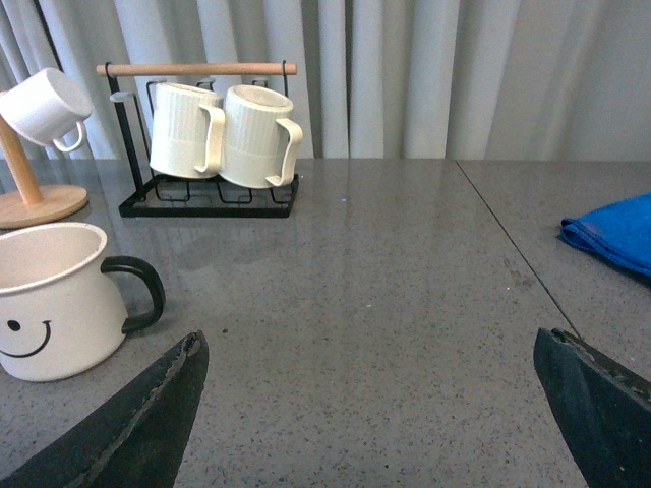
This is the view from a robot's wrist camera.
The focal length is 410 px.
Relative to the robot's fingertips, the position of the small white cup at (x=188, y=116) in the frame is higher.
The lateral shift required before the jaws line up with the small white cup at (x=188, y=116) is 16.4 centimetres to the left.
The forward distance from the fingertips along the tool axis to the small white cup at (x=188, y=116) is 39.2 centimetres.
